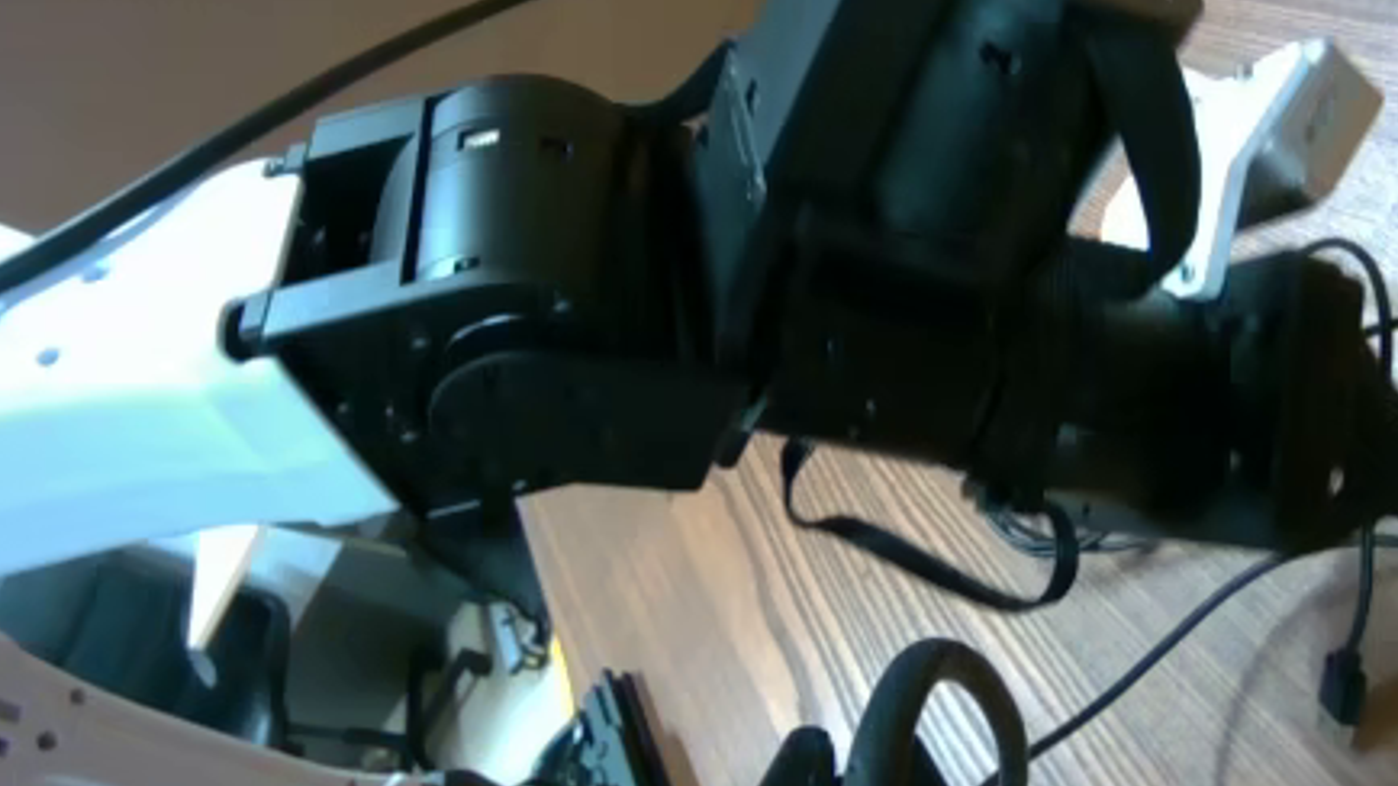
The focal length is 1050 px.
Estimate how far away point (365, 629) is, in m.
2.592
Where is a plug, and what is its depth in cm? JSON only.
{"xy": [1344, 684], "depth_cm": 32.0}
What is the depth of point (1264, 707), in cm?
34.5
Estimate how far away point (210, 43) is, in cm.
72.6
